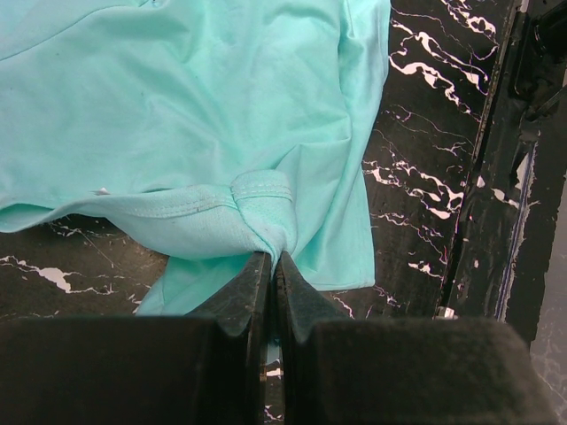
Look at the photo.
Question: Tell me how far into the scene the spot at (148,304) sits, measured from the camera. Report lengths in millimeters. No need to be exact. Just the number.
Answer: 282

Question: Is the t-shirt @ (177,106) set back farther from the camera than the spot at (454,119)? Write 1 for yes and 0 for no.
Answer: 0

Question: depth of the spot at (160,112)
Report lengths in millimeters. No need to be exact. Just the number.
Answer: 307

Question: Compute the depth of the spot at (306,207) in camera coordinates. Report lengths in millimeters. No need to be exact. Just the number.
Answer: 301

Question: For this image, determine the depth of the spot at (317,192). Report lengths in millimeters. No need to be exact. Just the number.
Answer: 307

Question: please estimate depth for the spot at (493,82)
Report lengths in millimeters. No need to be exact. Just the number.
Answer: 423

Question: Please report the distance between the lens and the spot at (386,217). Report lengths in millimeters. No need to be exact. Just the number.
Answer: 359

